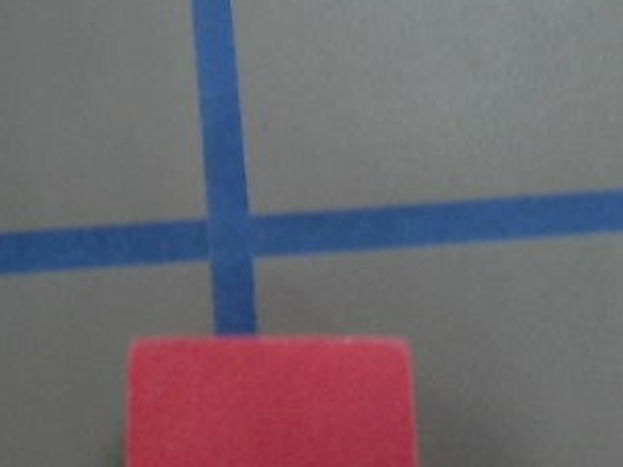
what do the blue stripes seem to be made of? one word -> Tape
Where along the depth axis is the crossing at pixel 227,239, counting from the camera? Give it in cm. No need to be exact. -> 25 cm
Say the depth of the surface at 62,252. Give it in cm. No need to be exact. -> 24 cm
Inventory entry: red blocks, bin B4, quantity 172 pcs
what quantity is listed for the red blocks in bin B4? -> The listed quantity is 172 pcs.
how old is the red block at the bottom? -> I can't tell its age from the photo.
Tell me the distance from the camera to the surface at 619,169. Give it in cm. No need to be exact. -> 25 cm
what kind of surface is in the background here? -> Plain grey flat surface
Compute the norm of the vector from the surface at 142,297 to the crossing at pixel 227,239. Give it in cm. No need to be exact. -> 3 cm
